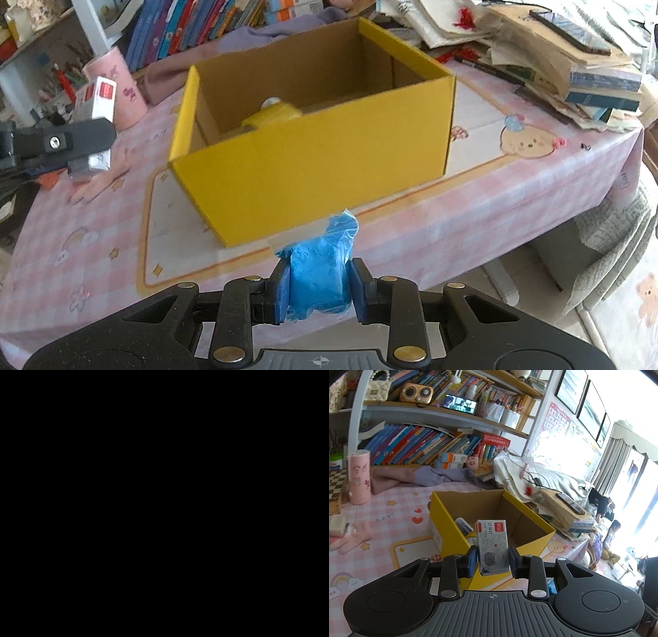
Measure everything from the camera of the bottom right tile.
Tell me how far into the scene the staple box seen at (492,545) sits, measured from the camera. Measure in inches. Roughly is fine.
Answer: 5 in
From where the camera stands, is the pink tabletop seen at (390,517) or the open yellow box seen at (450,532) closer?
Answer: the open yellow box
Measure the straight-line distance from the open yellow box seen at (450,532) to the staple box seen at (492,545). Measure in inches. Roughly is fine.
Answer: 6 in
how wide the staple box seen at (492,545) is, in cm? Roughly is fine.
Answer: 3 cm
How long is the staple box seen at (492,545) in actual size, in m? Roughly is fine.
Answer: 0.05 m
